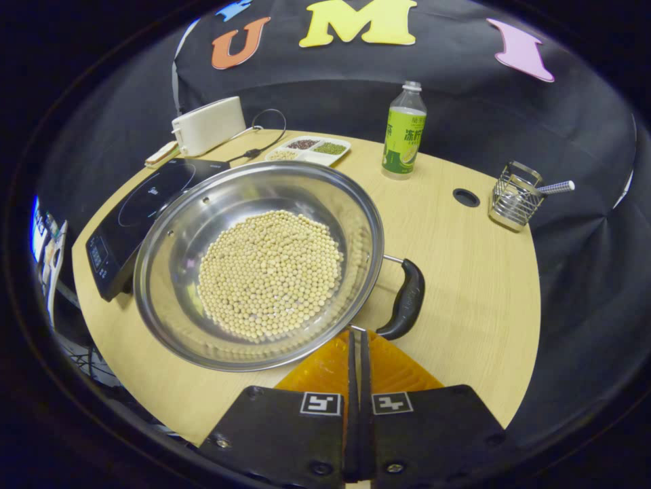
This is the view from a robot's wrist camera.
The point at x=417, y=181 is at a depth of 373 millimeters.
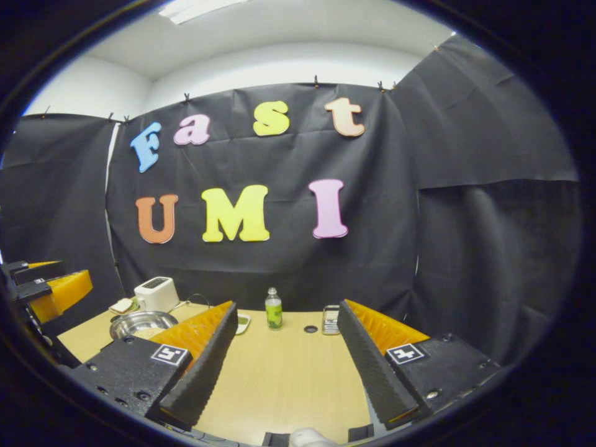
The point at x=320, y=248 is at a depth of 930 millimeters.
